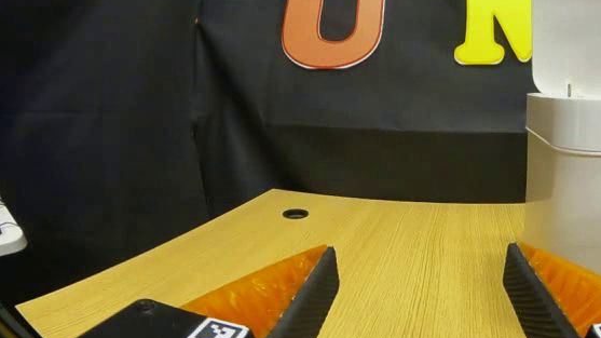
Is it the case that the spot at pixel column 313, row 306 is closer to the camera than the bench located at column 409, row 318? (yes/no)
yes
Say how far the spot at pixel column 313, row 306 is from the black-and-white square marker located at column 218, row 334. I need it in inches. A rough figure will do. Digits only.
2
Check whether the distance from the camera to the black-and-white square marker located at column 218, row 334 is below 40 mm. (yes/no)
no
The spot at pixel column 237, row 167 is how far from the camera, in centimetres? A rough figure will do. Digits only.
90
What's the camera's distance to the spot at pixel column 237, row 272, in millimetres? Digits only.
472
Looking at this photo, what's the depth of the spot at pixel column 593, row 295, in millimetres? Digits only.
79
